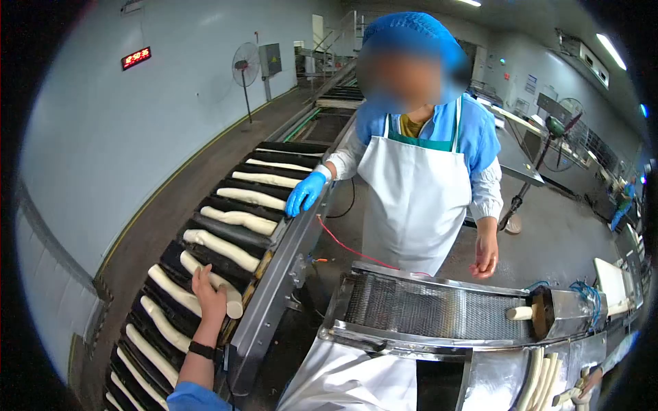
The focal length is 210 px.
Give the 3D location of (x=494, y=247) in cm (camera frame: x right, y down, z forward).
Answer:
(41.3, 8.8, 43.4)

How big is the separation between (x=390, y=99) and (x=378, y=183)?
0.240 meters

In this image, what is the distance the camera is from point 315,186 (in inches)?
25.52

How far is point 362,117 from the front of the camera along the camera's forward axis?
1.969 ft

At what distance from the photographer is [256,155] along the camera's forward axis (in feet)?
3.006

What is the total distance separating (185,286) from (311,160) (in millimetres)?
690

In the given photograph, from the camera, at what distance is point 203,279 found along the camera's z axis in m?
0.405

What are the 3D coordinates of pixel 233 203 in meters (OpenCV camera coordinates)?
(-0.368, -0.037, 0.685)

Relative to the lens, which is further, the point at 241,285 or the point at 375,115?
the point at 375,115

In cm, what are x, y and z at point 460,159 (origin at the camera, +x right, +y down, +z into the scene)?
(31.5, -13.8, 46.0)

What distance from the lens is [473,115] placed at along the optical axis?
415 mm

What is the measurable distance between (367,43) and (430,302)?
743 mm

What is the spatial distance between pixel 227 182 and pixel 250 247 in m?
0.380

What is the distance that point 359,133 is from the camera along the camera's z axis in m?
0.645

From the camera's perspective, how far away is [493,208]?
0.489m

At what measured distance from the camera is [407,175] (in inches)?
20.63

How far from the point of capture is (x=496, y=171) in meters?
0.500

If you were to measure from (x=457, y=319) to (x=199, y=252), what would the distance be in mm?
828

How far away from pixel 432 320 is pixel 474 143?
0.500 metres
